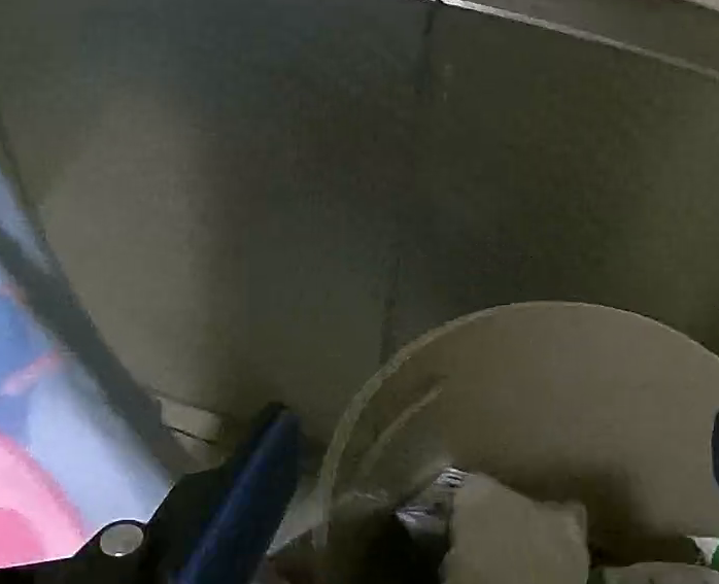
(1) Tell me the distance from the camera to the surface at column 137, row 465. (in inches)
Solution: 8.2
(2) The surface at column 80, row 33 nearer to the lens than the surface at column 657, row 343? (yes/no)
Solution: no
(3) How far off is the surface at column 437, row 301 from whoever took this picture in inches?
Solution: 19.9
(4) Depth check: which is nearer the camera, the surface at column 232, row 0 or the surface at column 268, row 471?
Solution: surface at column 268, row 471
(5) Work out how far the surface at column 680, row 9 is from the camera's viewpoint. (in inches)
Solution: 10.4
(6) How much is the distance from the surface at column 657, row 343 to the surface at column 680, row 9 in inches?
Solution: 6.8
